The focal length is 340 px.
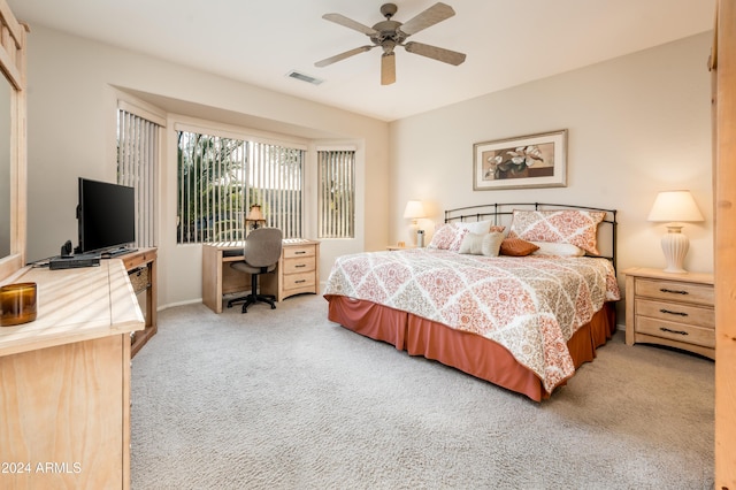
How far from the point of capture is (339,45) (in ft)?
10.8

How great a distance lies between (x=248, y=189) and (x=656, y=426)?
188 inches

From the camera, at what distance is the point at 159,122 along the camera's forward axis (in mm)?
3979

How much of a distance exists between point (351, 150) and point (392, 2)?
3018 millimetres

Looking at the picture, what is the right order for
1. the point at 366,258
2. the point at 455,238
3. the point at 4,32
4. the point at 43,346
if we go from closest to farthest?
the point at 43,346 < the point at 4,32 < the point at 366,258 < the point at 455,238

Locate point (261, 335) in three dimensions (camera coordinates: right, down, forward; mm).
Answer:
(-1017, 863, 3279)

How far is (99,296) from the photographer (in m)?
1.29

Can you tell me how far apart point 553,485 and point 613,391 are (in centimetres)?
112

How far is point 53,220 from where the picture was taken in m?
3.01

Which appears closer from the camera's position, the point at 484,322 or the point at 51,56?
the point at 484,322

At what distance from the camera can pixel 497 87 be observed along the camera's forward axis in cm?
425

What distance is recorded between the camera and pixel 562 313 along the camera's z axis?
7.43ft

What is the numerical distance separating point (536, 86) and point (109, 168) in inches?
183

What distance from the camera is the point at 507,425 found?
6.12ft

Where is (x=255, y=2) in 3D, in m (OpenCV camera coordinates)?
(-0.85, -1.84, 2.61)

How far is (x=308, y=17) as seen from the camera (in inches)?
110

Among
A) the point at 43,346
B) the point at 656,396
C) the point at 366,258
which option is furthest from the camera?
the point at 366,258

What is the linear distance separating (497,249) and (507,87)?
2176mm

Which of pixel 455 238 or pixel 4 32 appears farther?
pixel 455 238

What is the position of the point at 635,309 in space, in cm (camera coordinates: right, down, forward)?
(234, 57, 301)

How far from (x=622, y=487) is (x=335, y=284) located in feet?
8.32

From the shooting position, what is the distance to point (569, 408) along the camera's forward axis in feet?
6.61

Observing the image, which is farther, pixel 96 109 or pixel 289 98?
pixel 289 98
